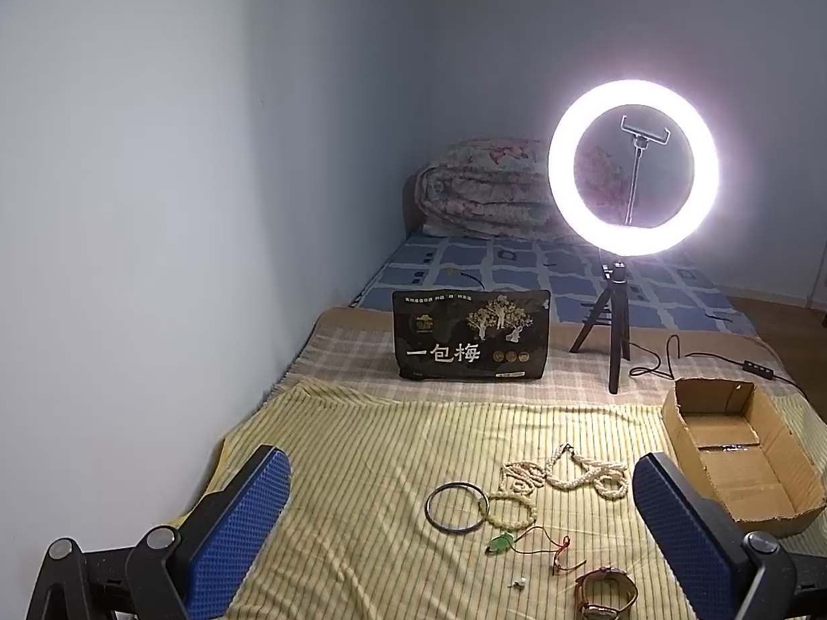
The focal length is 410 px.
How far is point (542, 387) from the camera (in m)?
0.648
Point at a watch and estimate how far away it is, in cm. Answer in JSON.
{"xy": [605, 595], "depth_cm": 33.7}
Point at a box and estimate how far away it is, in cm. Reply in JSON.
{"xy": [747, 458], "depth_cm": 47.1}
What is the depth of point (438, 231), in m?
1.380
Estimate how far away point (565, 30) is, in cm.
139.6
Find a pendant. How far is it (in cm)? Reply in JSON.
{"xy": [501, 543], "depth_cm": 40.1}
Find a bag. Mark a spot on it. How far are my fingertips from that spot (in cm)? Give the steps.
Where the fingertips would meet: pixel (455, 442), depth ≈ 13.1 cm
Bag: pixel (471, 334), depth ≈ 63.4 cm
Forward = object depth - fingertip depth = 63.4 - 13.1 = 50.3 cm
Right of the fingertips ≈ 2.3 cm
Down from the fingertips ≈ -3.5 cm
Distance = √(forward² + right² + down²) = √(50.3² + 2.3² + (-3.5)²) = 50.5 cm
